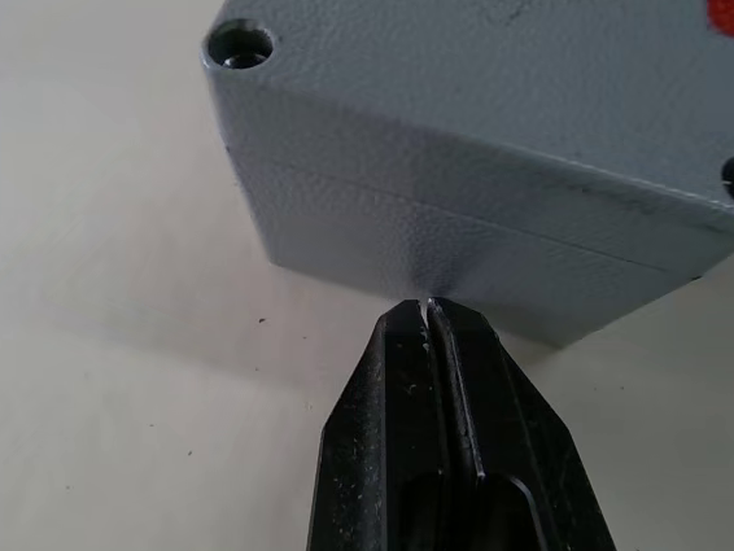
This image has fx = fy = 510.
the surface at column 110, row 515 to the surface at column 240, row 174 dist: 0.069 meters
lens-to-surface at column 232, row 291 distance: 0.113 meters
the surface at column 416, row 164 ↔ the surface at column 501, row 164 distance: 0.010 meters
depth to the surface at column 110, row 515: 0.095 meters
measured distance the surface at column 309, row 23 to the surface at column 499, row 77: 0.024 meters
